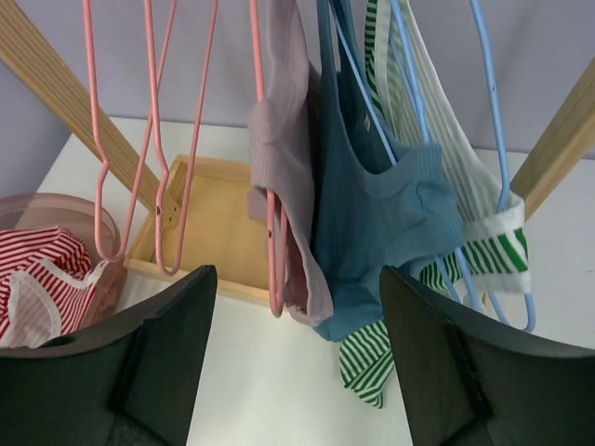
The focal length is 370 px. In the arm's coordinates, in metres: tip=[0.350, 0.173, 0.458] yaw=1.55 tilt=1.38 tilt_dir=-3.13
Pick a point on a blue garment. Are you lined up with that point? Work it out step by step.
Blue garment: pixel (407, 199)
Where the gripper would land, going straight down: (342, 385)
Offset right in the image ≈ 0.057 m
Offset up in the image ≈ 0.056 m
Image right, in the arm's axes = (cos(yaw), sin(yaw)) = (cos(1.55), sin(1.55)) = (0.021, 1.000)
Image up, in the arm's axes = (-sin(yaw), cos(yaw)) = (-1.000, 0.021)
Move = offset right × image right + offset up × image up = 0.057 × (0.021, 1.000) + 0.056 × (-1.000, 0.021) = (-0.055, 0.058) m
New position = tip + move = (0.350, 0.173) + (-0.055, 0.058) = (0.295, 0.231) m
Distance to move = √((-0.055)² + 0.058²) = 0.080 m
Lined up (within 0.02 m)? 0.080 ≥ 0.02, so no
